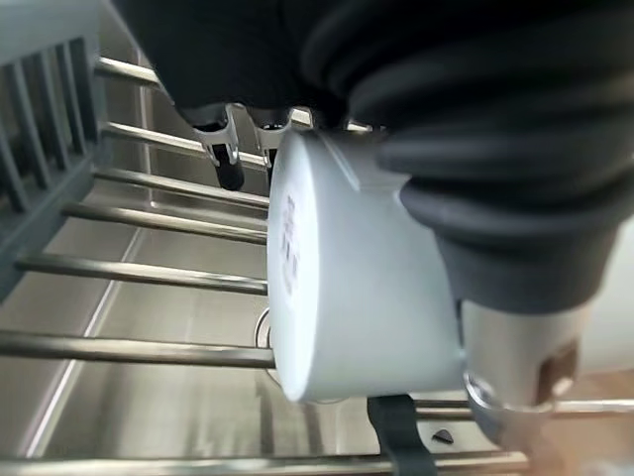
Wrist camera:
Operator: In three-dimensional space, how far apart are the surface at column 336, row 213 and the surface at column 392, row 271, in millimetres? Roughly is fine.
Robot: 18 millimeters
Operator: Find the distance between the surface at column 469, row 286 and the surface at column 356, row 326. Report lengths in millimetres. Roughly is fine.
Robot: 25 millimeters
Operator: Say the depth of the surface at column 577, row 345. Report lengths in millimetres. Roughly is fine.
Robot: 64 millimeters
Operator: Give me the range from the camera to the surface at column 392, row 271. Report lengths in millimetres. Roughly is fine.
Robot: 70 millimeters
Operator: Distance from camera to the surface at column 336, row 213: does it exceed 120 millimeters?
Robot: No
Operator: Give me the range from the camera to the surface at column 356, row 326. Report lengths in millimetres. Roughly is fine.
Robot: 70 millimeters
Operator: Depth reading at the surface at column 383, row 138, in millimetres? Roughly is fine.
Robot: 75 millimeters
